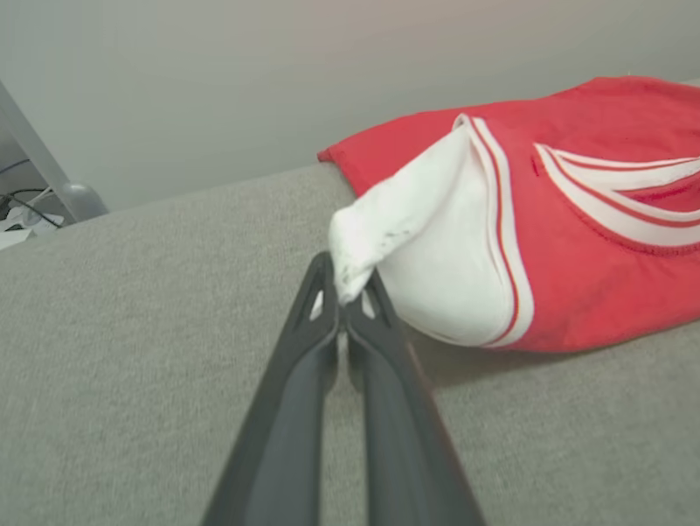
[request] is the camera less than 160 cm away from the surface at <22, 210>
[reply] yep
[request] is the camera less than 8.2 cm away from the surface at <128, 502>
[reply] nope
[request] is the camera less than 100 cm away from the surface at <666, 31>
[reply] yep
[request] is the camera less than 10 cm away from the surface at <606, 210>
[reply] nope
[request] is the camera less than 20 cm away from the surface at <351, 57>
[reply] nope
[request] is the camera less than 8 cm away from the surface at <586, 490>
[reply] nope
